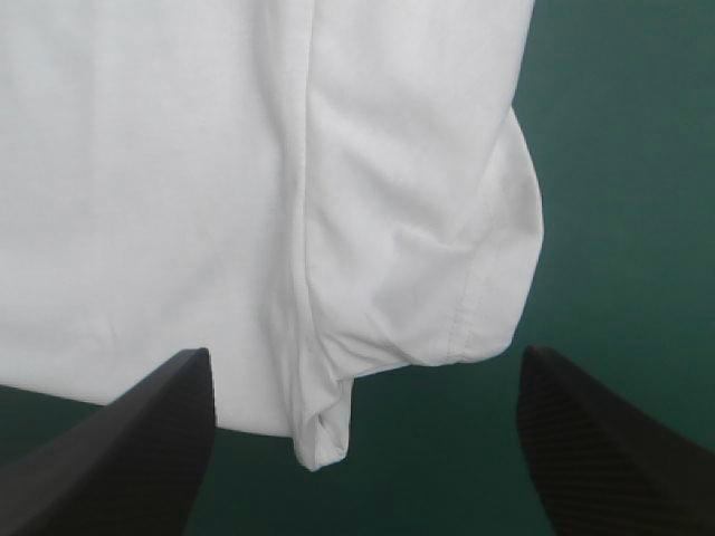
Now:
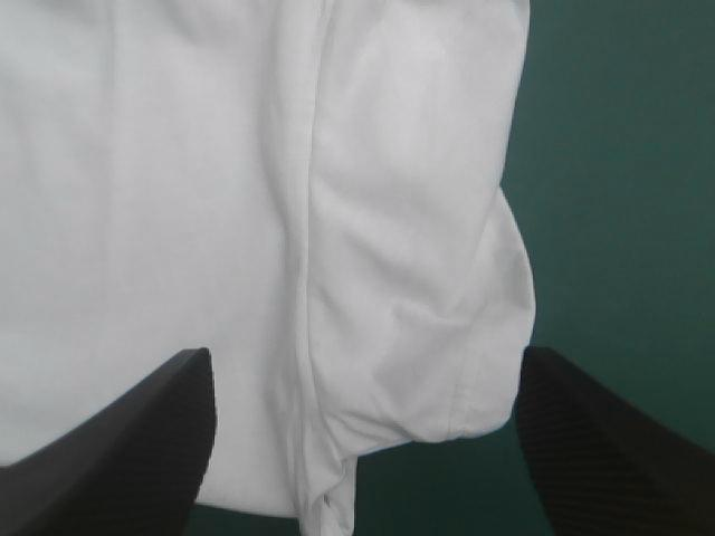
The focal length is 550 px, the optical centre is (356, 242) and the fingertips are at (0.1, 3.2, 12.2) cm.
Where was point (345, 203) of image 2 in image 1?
[346, 120]
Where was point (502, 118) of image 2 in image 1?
[517, 29]
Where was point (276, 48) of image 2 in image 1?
out of view
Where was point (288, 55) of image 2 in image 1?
out of view
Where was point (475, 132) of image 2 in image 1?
[487, 43]
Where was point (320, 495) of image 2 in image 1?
[315, 414]
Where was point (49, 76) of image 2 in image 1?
out of view
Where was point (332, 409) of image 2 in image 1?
[329, 331]
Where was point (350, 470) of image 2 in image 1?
[346, 391]
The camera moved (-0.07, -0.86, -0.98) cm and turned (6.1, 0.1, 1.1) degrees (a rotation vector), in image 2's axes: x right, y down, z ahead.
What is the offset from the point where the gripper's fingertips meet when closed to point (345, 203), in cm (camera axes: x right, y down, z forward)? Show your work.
Same point in image 1: (346, 120)
Lens distortion: small
With the camera's turn undone = (346, 120) rotated by (-6.1, -0.1, -1.1) degrees = (343, 180)
Disparity in y = 180 - 203 = -23 px
Pixels from centre = 180 - 242 = -62 px
Depth = (focal length × move down - pixels from centre × move ahead) / disparity = (550 × (-0.86) - (-62) × (-0.98)) / (-23) = (-473 - 60.76) / (-23) = -533.76 / (-23) = 23.2 cm
Right of the camera = (x - centre x) × depth / focal length = (345 - 356) × 23.2 / 550 = -0.5 cm
Down from the camera = (y - centre y) × depth / focal length = (203 - 242) × 23.2 / 550 = -1.6 cm
Offset = (right, down, depth) - fingertips = (-0.5, -1.6, 23.2) - (0.1, 3.2, 12.2) = (-0.6, -4.8, 11.0) cm
If I closed now, would that point be between the fingertips? no
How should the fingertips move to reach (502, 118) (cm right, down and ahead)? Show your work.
Same point in image 1: (517, 29)
Lens distortion: small
With the camera's turn undone = (517, 29) rotated by (-6.1, -0.1, -1.1) degrees = (507, 91)
Disparity in y = 91 - 118 = -27 px
Pixels from centre = 91 - 242 = -151 px
Depth = (focal length × move down - pixels from centre × move ahead) / disparity = (550 × (-0.86) - (-151) × (-0.98)) / (-27) = (-473 - 147.98) / (-27) = -620.98 / (-27) = 23.0 cm
Right of the camera = (x - centre x) × depth / focal length = (502 - 356) × 23.0 / 550 = 6.1 cm
Down from the camera = (y - centre y) × depth / focal length = (118 - 242) × 23.0 / 550 = -5.2 cm
Offset = (right, down, depth) - fingertips = (6.1, -5.2, 23.0) - (0.1, 3.2, 12.2) = (6.0, -8.4, 10.8) cm
If I closed now, would that point be between the fingertips? no
